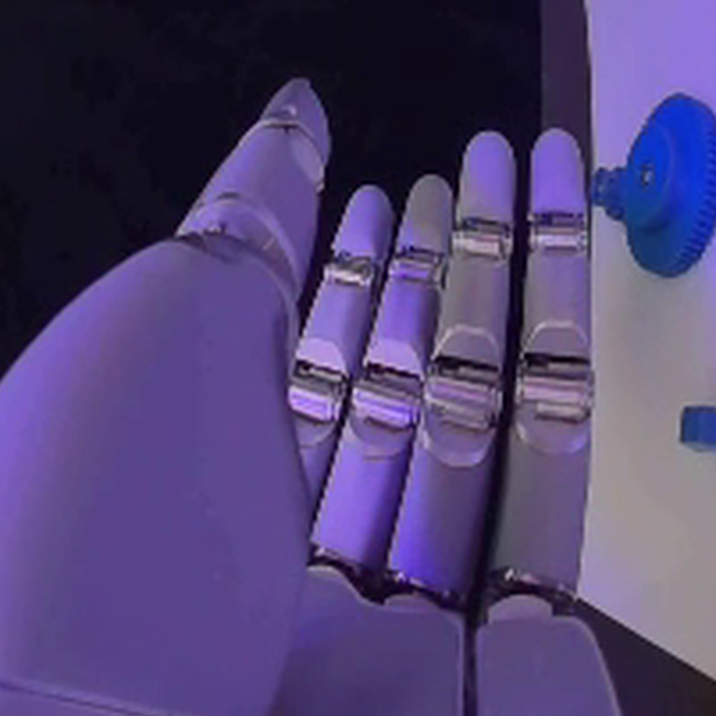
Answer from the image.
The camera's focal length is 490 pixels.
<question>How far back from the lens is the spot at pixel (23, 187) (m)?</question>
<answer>about 0.531 m</answer>
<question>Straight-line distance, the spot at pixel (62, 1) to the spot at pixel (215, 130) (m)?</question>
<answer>about 0.316 m</answer>
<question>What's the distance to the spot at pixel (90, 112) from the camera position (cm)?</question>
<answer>about 54.8 cm</answer>
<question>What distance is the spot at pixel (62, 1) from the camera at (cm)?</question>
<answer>about 55.2 cm</answer>
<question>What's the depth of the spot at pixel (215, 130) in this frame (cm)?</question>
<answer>about 56.6 cm</answer>
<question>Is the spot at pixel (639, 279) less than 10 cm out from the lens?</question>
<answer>no</answer>
